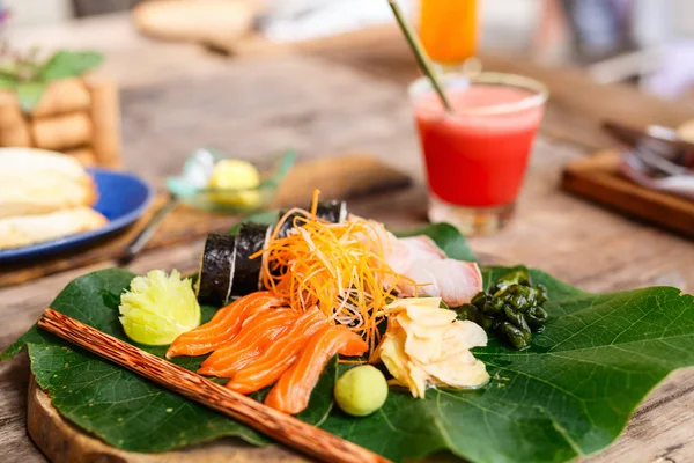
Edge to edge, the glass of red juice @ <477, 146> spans 73mm.
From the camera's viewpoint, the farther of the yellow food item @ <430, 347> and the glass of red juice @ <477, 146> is the glass of red juice.
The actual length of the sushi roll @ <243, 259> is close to 40mm.
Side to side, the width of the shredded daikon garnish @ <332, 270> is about 72mm.
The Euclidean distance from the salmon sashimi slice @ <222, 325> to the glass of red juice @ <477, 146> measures 231mm.
